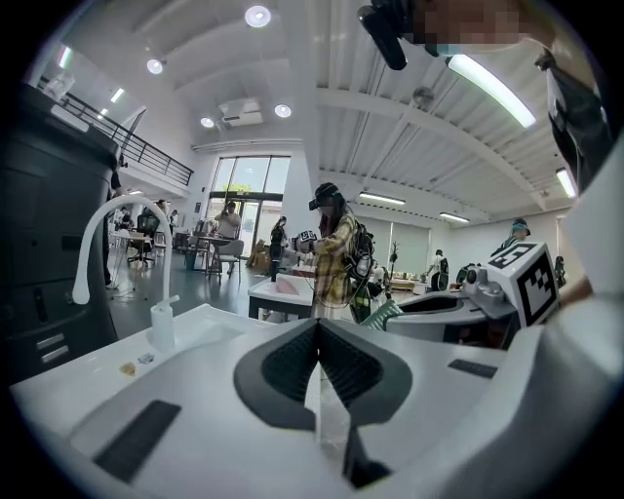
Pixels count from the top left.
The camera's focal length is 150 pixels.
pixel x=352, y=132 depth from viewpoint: 1.82 metres
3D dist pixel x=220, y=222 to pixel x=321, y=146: 2.55 metres
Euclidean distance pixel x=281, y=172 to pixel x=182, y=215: 4.06 metres
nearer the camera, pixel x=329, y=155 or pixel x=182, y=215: Pixel x=329, y=155
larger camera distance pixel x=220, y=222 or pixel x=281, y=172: Pixel x=281, y=172
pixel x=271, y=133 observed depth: 3.95 metres
